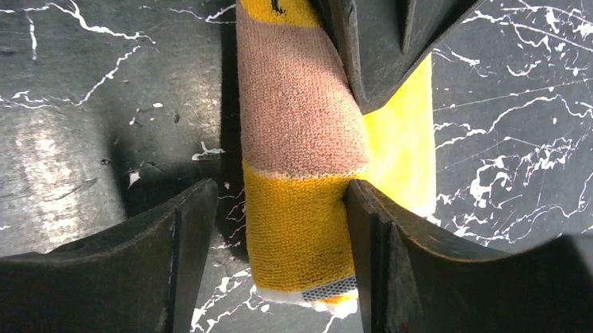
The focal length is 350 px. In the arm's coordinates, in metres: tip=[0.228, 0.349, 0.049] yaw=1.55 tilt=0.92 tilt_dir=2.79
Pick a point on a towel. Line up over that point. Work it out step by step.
Towel: pixel (315, 146)
Going straight down, the gripper lands at: (281, 185)
Gap right in the image ≈ 0.009 m
Gap up in the image ≈ 0.017 m
Image right, in the arm's axes = (cos(yaw), sin(yaw)) = (cos(1.55), sin(1.55)) = (0.021, 1.000)
Image up, in the arm's axes = (-sin(yaw), cos(yaw)) = (-1.000, 0.021)
Move = gap right · image right + gap up · image up = 0.009 · (0.021, 1.000) + 0.017 · (-1.000, 0.021) = (-0.017, 0.009) m
New position = tip + move = (0.228, 0.349) + (-0.017, 0.009) = (0.211, 0.358) m
Distance to move = √((-0.017)² + 0.009²) = 0.019 m
Lined up to begin with (within 0.02 m)? 0.019 < 0.02, so yes
